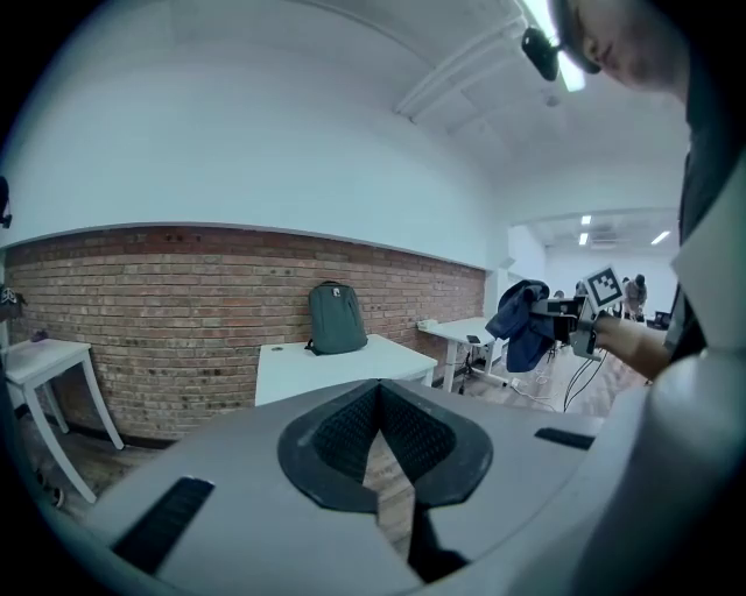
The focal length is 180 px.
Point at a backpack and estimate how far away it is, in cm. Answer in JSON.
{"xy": [338, 332], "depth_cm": 89.2}
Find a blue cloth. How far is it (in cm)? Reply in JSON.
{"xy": [529, 332], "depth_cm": 29.6}
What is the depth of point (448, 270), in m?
1.775
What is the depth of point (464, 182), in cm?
167.1
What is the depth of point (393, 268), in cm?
139.0
